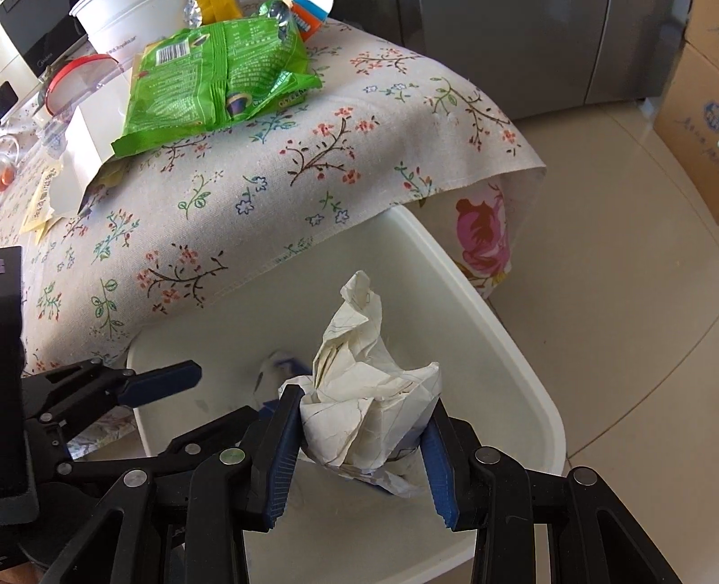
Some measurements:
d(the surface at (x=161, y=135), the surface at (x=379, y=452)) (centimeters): 21
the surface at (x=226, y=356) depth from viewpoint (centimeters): 24
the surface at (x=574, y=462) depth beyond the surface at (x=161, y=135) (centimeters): 17
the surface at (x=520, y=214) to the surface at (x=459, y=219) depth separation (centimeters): 5
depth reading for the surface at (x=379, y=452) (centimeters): 9
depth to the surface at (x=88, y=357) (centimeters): 17
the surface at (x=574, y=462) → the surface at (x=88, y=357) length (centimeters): 55
